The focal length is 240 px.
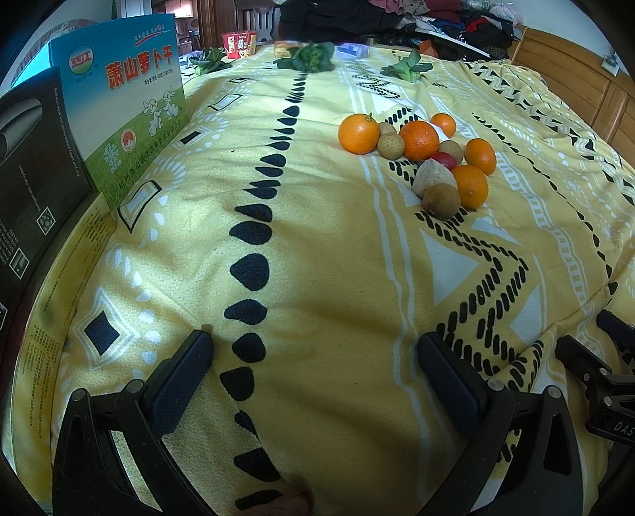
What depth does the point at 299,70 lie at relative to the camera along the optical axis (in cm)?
38.8

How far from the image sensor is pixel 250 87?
0.262 metres

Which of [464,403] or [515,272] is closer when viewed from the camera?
[464,403]

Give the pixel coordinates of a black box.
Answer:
(32, 167)

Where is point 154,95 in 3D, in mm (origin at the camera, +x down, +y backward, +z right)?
(-161, -150, -155)

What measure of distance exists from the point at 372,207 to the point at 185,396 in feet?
0.439

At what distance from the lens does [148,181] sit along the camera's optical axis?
145 mm

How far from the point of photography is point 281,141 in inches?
7.03

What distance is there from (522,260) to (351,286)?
0.115 metres

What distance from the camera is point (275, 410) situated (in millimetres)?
73

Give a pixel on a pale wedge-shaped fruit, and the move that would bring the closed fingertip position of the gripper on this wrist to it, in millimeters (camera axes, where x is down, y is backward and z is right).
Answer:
[431, 177], offset (-96, -20, 80)

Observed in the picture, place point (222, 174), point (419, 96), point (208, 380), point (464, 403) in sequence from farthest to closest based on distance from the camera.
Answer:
point (419, 96) → point (222, 174) → point (208, 380) → point (464, 403)

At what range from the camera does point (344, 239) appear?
0.395 feet

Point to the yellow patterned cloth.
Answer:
(318, 246)

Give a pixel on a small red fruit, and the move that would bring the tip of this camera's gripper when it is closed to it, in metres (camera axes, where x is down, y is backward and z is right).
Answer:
(447,160), offset (-0.122, -0.040, 0.109)

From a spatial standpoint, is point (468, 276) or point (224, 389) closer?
point (224, 389)

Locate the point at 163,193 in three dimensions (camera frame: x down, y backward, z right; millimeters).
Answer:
(-42, -119, -91)

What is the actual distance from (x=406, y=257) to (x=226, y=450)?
11.7 centimetres

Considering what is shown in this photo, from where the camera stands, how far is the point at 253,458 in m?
0.063

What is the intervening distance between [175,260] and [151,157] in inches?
5.79

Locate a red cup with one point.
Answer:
(238, 44)

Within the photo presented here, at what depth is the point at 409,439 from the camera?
0.066 meters
